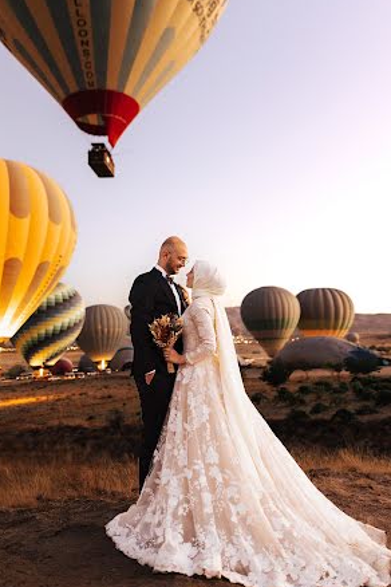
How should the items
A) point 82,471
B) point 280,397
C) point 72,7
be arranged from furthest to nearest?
point 280,397, point 72,7, point 82,471

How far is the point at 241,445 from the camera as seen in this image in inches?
201

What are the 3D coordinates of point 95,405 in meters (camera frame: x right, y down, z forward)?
(-5.48, 6.09, 28.33)

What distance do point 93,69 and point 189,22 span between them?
3.83 metres

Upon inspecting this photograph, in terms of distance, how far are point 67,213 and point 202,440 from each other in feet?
99.9

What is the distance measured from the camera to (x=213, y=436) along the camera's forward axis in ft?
16.8

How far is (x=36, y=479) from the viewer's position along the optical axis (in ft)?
31.1

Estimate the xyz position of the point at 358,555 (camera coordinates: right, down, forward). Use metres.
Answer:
(1.50, 2.41, 4.97)

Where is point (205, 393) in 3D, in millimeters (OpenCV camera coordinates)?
(97, 998, 5244)

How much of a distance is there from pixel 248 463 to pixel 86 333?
59325mm

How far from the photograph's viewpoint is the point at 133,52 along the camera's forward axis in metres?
16.6

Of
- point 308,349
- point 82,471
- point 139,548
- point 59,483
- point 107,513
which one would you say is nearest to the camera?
point 139,548

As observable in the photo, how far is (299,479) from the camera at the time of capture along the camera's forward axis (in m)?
5.30

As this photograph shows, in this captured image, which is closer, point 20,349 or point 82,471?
point 82,471

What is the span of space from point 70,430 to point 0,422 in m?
4.86

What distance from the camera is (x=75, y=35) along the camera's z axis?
628 inches

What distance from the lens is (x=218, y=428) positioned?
5.13 meters

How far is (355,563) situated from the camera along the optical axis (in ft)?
15.6

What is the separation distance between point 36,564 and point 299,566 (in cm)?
239

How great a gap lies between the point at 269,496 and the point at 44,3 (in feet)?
53.1

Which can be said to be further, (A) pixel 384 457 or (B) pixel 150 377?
(A) pixel 384 457

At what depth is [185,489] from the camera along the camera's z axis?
16.4 feet
